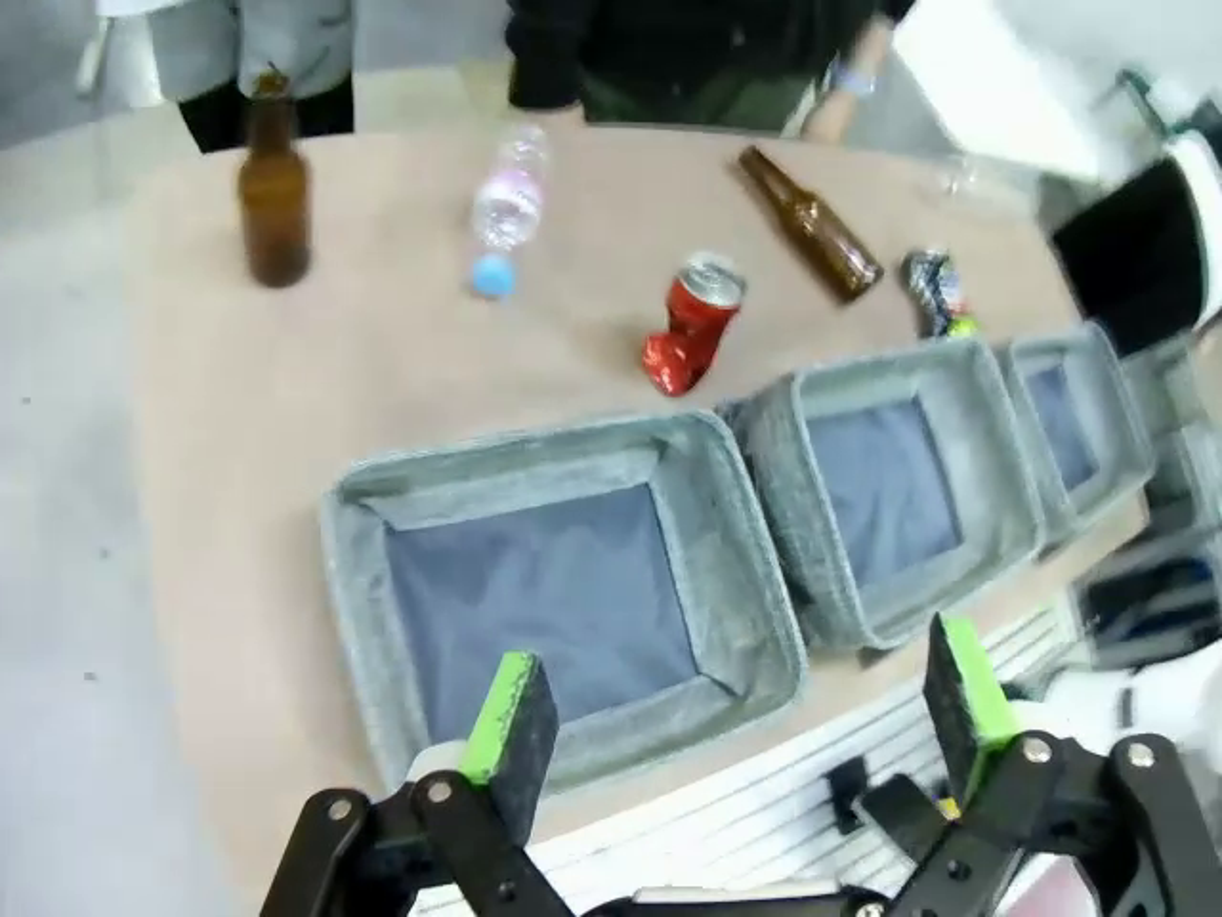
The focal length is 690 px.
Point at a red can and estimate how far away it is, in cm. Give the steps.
Location: (688, 325)
Edges: (667, 316), (718, 342)
Size in pixels = √((718 − 667)² + (342 − 316)²) = 57 px
Physical size ≈ 4.4 cm
Depth = focal length × physical size ÷ size in pixels = 690 × 4.4 ÷ 57 = 53.3 cm
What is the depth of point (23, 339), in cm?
105.0
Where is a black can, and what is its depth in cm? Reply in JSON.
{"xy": [932, 293], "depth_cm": 70.3}
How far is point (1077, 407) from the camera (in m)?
0.80
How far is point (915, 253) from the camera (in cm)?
71.3
